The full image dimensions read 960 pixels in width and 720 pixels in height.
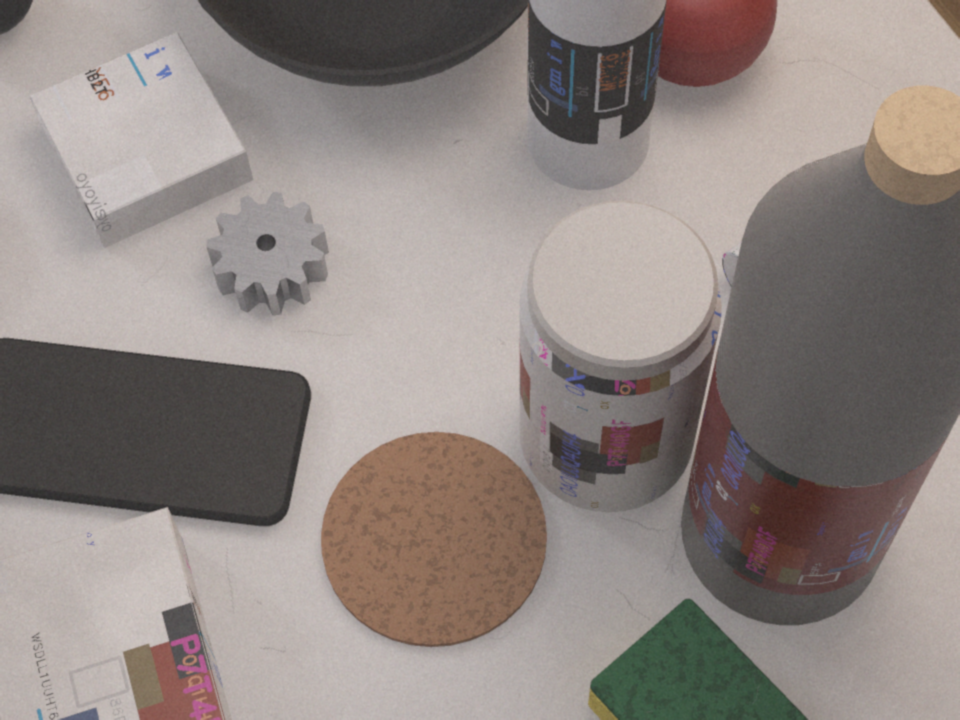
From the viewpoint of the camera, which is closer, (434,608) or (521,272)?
(434,608)

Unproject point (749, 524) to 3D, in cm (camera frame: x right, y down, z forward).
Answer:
(10.3, 6.3, 67.7)

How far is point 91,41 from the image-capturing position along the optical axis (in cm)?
90.2

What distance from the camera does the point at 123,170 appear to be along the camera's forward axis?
835 millimetres

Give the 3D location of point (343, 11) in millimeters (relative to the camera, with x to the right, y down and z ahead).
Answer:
(-69, -177, 902)

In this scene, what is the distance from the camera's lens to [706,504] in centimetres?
70.6

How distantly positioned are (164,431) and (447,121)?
21.1 centimetres

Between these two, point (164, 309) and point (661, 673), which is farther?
point (164, 309)

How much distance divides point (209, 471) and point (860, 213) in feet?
1.193

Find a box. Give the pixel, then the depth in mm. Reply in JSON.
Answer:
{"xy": [142, 139], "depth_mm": 842}

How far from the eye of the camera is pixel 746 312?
56.9 cm

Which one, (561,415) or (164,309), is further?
(164,309)

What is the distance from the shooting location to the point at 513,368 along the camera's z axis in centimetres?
81.4

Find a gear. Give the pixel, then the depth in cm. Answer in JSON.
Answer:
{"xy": [268, 253], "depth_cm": 82.1}

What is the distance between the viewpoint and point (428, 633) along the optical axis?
0.755 meters

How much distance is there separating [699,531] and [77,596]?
257 millimetres

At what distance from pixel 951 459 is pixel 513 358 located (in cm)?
20.1

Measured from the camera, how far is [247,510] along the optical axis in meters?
0.777

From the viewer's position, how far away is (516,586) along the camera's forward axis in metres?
0.763
